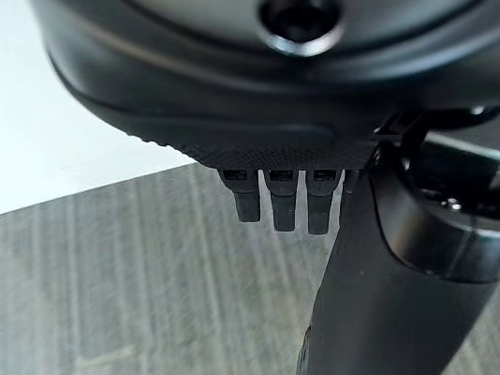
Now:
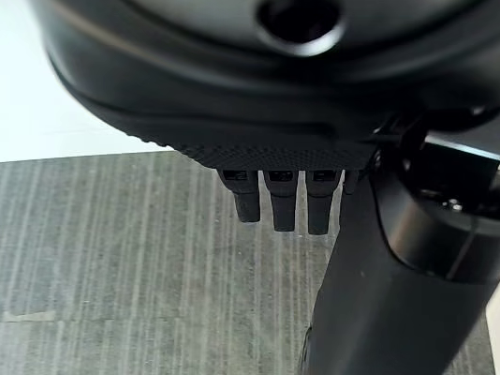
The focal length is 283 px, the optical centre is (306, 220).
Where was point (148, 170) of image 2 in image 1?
[191, 183]
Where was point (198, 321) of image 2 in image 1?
[285, 320]
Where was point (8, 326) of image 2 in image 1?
[86, 372]
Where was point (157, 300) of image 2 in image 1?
[238, 312]
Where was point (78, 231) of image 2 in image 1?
[134, 259]
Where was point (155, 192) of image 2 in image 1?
[206, 204]
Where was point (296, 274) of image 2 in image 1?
hidden
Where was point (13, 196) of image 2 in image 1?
[52, 239]
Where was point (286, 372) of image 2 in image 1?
hidden
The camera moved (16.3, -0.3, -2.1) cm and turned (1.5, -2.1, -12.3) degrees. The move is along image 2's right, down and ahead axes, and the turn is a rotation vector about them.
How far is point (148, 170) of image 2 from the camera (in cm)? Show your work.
Same point in image 1: (191, 183)
Lens distortion: small
Corrected for the turn = (191, 183) rotated by (-1.5, 2.1, 12.3) degrees = (213, 169)
Disparity in x = 213 - 148 = 65 px
Pixels from centre = 213 - 306 = -93 px
Depth = (focal length * move right - pixels from centre * move ahead) / disparity = (283 * 16.3 - (-93) * (-2.1)) / 65 = (4612.9 - 195.3) / 65 = 4417.6 / 65 = 68.0 cm
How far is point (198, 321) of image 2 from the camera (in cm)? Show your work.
Same point in image 1: (285, 320)
Lens distortion: small
Corrected for the turn = (285, 320) rotated by (-1.5, 2.1, 12.3) degrees = (273, 322)
Disparity in x = 273 - 198 = 75 px
Pixels from centre = 273 - 306 = -33 px
Depth = (focal length * move right - pixels from centre * move ahead) / disparity = (283 * 16.3 - (-33) * (-2.1)) / 75 = (4612.9 - 69.3) / 75 = 4543.6 / 75 = 60.6 cm
